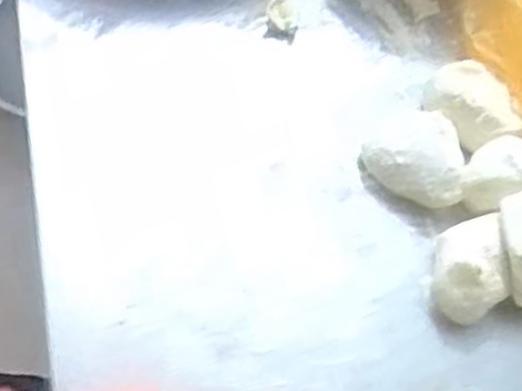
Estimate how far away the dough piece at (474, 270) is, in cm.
44.9
